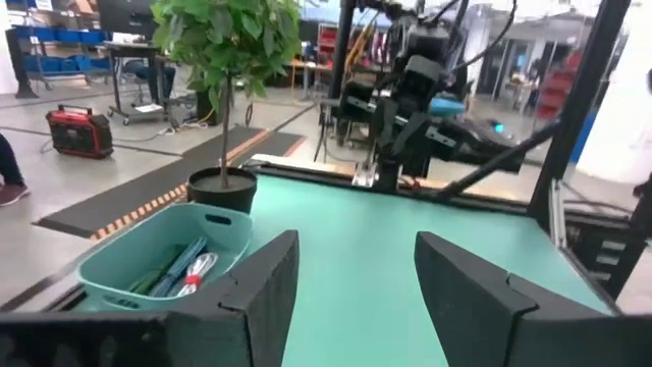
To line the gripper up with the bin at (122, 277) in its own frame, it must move 8.1 inches down.
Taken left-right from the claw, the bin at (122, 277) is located 11.2 inches to the left.
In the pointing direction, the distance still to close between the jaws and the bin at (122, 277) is 10.6 inches.
